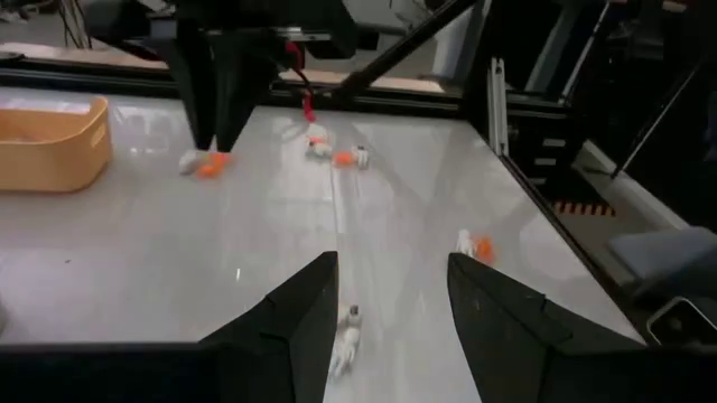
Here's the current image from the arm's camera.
Looking through the camera, the little white trinket near (348, 338) is about 25.7cm away.
The up/down offset of the little white trinket near (348, 338) from the tool axis, in the gripper frame, is 12.2cm down.
For the fingers to line up with the little white trinket near (348, 338), the hand should shift 2.0cm to the left.
